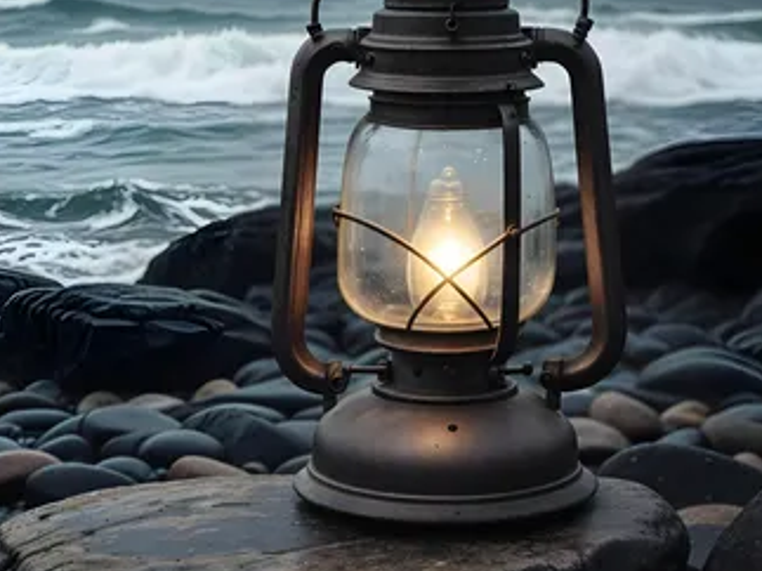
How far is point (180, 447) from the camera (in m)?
4.06
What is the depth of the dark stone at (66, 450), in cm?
414.5
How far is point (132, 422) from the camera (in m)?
4.30
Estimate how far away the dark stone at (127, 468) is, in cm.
390.2
